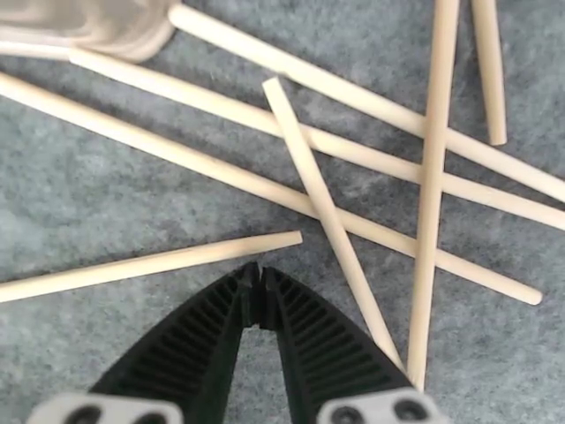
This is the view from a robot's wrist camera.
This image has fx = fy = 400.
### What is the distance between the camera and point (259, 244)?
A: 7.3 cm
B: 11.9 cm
B

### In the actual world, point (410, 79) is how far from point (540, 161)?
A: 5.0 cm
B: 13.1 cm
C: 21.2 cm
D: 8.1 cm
A

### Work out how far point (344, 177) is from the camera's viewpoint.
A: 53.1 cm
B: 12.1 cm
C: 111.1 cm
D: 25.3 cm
B

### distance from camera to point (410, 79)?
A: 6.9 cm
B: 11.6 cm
B

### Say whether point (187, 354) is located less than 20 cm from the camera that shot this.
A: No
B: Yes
B

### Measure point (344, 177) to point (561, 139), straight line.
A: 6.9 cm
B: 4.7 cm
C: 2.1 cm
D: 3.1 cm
A

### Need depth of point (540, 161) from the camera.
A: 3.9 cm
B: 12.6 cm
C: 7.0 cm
B

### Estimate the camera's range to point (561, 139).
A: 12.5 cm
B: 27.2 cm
A

